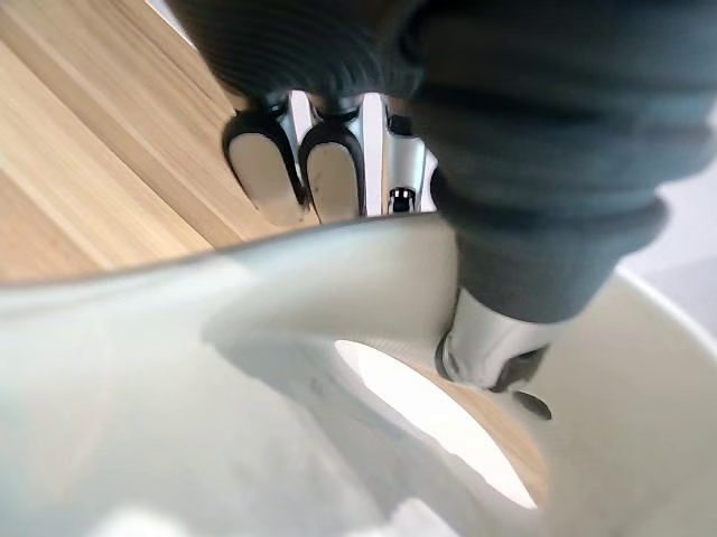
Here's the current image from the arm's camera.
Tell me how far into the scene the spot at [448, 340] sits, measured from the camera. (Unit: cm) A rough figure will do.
8 cm
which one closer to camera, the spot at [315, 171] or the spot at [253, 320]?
The spot at [315, 171]
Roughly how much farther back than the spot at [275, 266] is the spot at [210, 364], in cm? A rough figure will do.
4 cm
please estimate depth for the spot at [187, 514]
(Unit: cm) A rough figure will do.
10 cm
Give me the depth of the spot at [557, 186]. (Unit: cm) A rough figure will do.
4 cm
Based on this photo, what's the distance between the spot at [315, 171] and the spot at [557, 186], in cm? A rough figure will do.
6 cm
